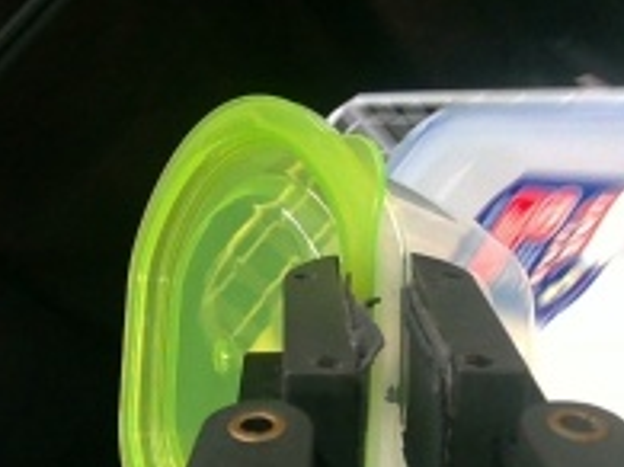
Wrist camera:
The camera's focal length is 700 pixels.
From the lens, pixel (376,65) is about 148.6 centimetres away.
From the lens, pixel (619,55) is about 141.6 centimetres away.
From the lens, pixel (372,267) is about 12.4 centimetres away.
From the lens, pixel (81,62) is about 119.1 centimetres away.
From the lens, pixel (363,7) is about 145.0 centimetres away.
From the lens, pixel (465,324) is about 8.9 centimetres away.
